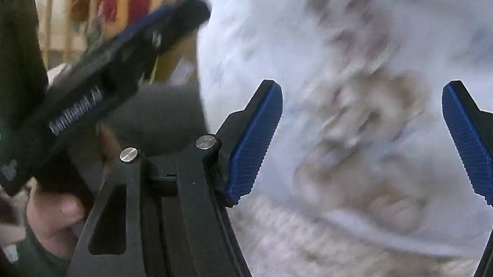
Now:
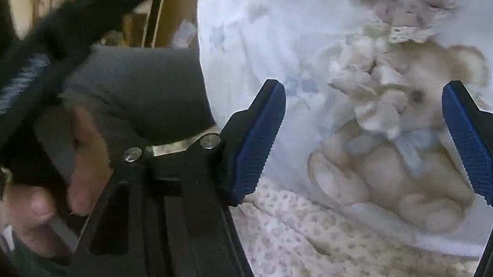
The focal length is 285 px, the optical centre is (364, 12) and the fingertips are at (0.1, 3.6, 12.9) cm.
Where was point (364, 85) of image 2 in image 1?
[328, 106]
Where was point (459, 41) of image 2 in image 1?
[402, 69]
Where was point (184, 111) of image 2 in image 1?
[187, 136]
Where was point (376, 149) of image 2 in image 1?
[346, 160]
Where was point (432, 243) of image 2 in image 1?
[404, 243]
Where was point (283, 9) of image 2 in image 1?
[269, 51]
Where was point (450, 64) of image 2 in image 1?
[398, 88]
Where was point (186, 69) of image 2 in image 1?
[190, 102]
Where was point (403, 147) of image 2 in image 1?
[367, 156]
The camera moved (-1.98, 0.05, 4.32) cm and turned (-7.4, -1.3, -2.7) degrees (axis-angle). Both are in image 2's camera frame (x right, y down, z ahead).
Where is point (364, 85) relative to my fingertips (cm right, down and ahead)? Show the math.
Same point in image 1: (328, 106)
Lens distortion: small
Corrected for the turn = (328, 106) rotated by (7.4, 1.3, 2.7) degrees = (332, 65)
Disparity in x = 332 - 364 = -32 px
Pixels from centre = 332 - 364 = -32 px
Depth = (focal length * move right - pixels from centre * move ahead) / disparity = (285 * (-1.98) - (-32) * 4.32) / (-32) = (-564.3 - (-138.24)) / (-32) = -426.06 / (-32) = 13.3 cm
Right of the camera = (x - centre x) * depth / focal length = (364 - 364) * 13.3 / 285 = 0.0 cm
Down from the camera = (y - centre y) * depth / focal length = (85 - 12) * 13.3 / 285 = 3.4 cm
From the fingertips = (right, down, depth) - fingertips = (0.0, 3.4, 13.3) - (0.1, 3.6, 12.9) = (-0.1, -0.2, 0.4) cm
Would closing now pinch that exact spot? yes
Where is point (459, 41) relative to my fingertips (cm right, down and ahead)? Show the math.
Same point in image 1: (402, 69)
Lens distortion: small
Corrected for the turn = (402, 69) rotated by (7.4, 1.3, 2.7) degrees = (406, 33)
Disparity in x = 406 - 459 = -53 px
Pixels from centre = 406 - 364 = 42 px
Depth = (focal length * move right - pixels from centre * move ahead) / disparity = (285 * (-1.98) - 42 * 4.32) / (-53) = (-564.3 - 181.44) / (-53) = -745.74 / (-53) = 14.1 cm
Right of the camera ~ 4.9 cm
Down from the camera ~ 1.5 cm
From the fingertips = (right, down, depth) - fingertips = (4.9, 1.5, 14.1) - (0.1, 3.6, 12.9) = (4.8, -2.1, 1.2) cm
Would closing now pinch that exact spot? no
